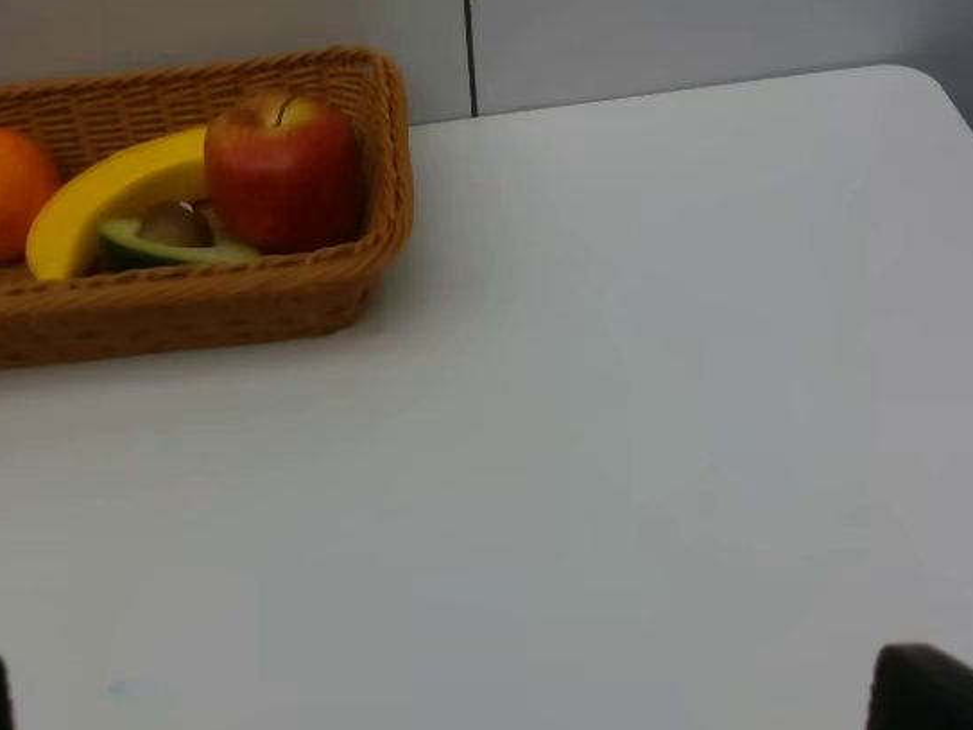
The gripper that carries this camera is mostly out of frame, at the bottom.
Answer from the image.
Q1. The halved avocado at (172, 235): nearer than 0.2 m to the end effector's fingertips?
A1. no

